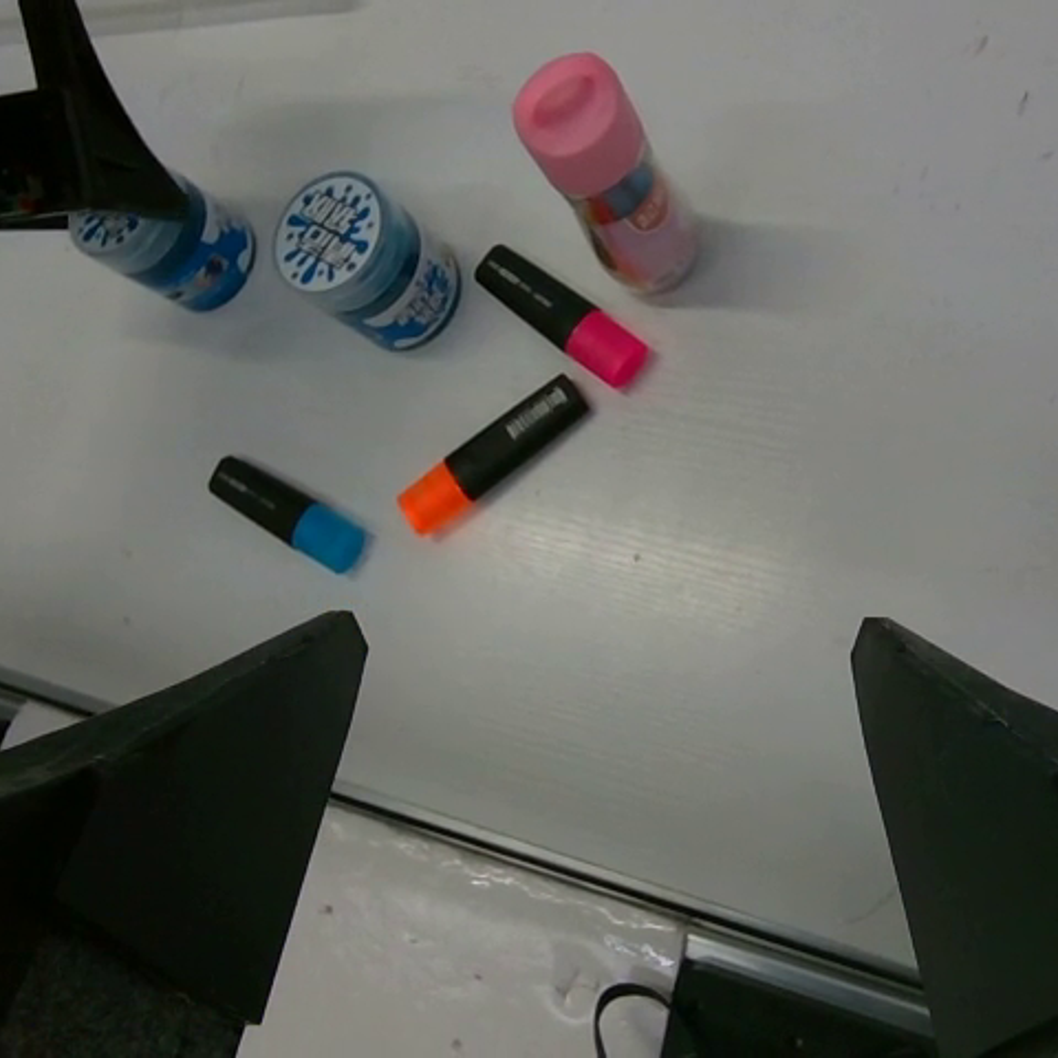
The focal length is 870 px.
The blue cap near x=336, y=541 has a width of 3.6 centimetres.
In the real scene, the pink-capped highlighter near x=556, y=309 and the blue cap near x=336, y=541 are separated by 16.0 centimetres, point to point.
